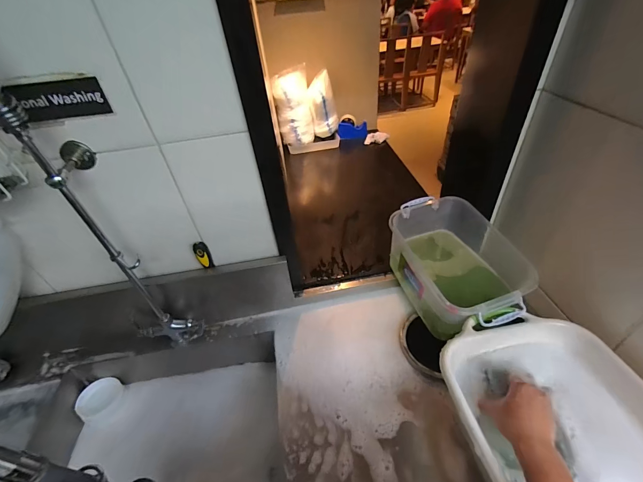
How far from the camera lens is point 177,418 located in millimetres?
862

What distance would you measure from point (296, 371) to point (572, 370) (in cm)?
58.2

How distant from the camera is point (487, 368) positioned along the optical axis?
2.035ft

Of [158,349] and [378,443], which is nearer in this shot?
[378,443]

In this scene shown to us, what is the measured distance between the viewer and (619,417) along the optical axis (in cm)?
51.7

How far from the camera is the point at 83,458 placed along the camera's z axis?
0.803 metres

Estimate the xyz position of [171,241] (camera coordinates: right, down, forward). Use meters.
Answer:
(-0.372, 0.001, 0.762)

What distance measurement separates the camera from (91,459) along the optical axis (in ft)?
2.610

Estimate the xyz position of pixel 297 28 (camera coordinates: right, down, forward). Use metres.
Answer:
(-0.106, -0.948, 1.371)

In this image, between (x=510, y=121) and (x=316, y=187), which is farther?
(x=316, y=187)

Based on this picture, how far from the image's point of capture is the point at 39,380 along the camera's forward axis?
875mm

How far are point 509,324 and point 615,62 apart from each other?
51.3 cm

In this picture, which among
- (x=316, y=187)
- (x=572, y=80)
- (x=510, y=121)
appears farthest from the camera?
(x=316, y=187)

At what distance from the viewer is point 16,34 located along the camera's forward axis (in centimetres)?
46.9

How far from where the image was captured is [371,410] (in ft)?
2.279

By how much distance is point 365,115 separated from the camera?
1692 millimetres

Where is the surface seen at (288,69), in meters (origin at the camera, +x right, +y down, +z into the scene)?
(-0.156, -0.802, 1.439)

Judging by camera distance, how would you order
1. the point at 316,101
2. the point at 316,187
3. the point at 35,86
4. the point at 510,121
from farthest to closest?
the point at 316,187, the point at 316,101, the point at 510,121, the point at 35,86

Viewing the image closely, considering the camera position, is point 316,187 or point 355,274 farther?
point 316,187

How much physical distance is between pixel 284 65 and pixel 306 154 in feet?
1.414

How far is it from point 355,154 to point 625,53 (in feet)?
3.975

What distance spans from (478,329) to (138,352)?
0.889 metres

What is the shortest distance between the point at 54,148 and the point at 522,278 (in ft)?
3.324
